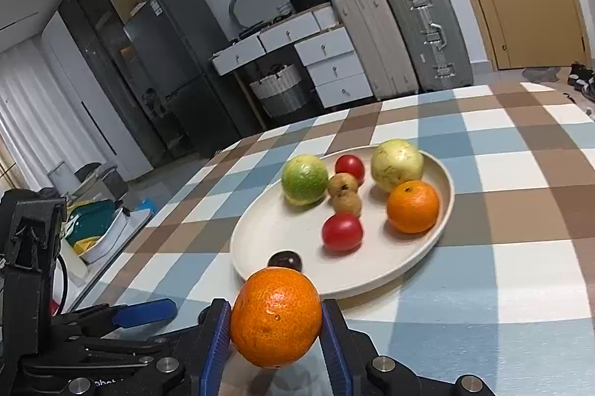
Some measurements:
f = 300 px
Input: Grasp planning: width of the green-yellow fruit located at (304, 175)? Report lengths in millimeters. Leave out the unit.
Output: 46
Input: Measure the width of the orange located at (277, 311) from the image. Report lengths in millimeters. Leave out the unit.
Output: 35
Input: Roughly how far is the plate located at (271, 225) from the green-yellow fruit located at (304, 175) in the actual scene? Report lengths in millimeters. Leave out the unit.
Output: 62
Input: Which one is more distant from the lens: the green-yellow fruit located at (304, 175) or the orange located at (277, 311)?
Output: green-yellow fruit
